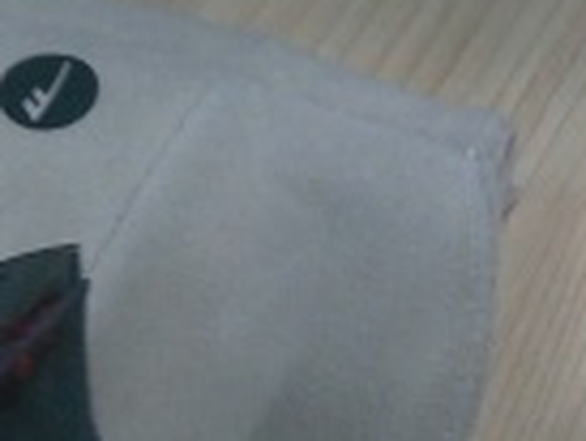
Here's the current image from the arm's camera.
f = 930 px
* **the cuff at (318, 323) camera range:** 5.6 in
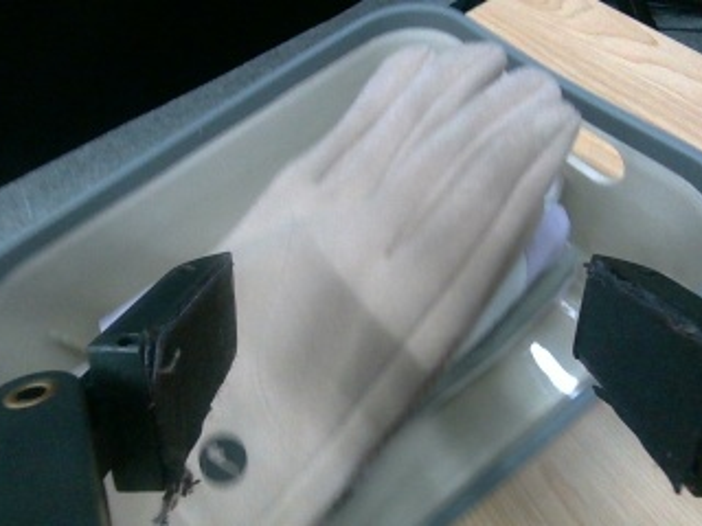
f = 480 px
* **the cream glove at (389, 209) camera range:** 5.7 in
